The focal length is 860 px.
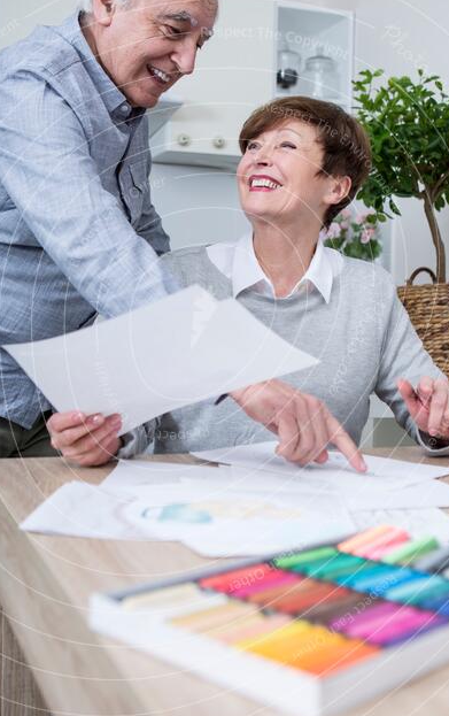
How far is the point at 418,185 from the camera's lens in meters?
1.73

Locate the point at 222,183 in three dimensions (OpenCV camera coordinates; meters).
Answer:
(-0.01, -0.52, 2.58)

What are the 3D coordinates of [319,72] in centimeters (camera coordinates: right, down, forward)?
(27, -81, 244)

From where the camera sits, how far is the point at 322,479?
0.81 meters

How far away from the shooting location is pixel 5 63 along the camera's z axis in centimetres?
100

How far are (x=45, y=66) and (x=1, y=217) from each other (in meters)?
0.18

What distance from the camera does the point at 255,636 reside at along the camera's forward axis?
0.37m

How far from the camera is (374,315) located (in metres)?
1.26

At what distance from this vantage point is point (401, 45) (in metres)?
2.16

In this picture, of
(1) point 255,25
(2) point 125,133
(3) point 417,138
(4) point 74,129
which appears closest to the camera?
(4) point 74,129

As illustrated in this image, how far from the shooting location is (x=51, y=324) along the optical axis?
1095mm

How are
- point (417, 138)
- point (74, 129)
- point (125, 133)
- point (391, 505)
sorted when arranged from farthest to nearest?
point (417, 138) → point (125, 133) → point (74, 129) → point (391, 505)

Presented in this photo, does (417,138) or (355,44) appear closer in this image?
(417,138)

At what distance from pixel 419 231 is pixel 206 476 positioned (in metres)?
1.42

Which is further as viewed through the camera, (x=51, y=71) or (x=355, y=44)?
(x=355, y=44)

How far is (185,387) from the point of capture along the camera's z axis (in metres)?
0.76

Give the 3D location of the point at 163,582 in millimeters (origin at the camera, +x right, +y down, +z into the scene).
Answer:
(-29, 107, 414)

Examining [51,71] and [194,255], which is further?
[194,255]

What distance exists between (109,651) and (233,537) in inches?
7.6

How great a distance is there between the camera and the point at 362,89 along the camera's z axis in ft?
5.68

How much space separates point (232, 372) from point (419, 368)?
1.87ft

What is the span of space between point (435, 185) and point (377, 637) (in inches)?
56.2

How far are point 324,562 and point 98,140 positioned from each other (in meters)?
0.77
